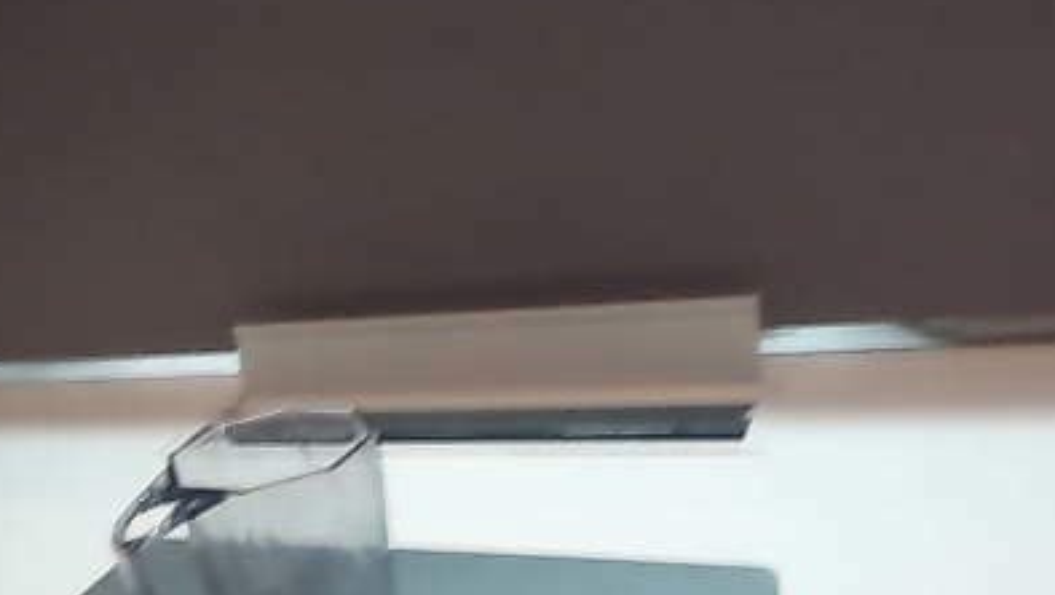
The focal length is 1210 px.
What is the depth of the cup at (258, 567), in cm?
45.3
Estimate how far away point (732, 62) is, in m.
0.70
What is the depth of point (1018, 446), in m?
0.61
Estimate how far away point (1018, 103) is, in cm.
65.4
